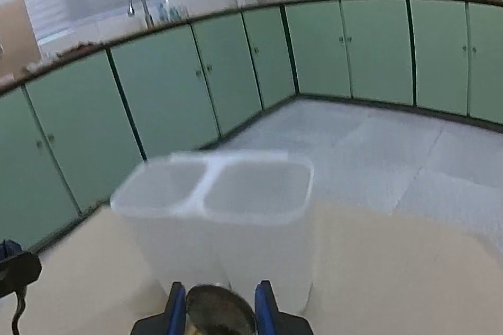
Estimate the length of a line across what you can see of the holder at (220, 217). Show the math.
Physical span ≈ 13.2 cm
Edge pixels: (128, 226), (313, 233)
Apparent span = √((313 − 128)² + (233 − 226)²) = 185 px
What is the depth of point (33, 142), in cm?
123.4
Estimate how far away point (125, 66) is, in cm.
141.2
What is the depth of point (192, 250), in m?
0.242
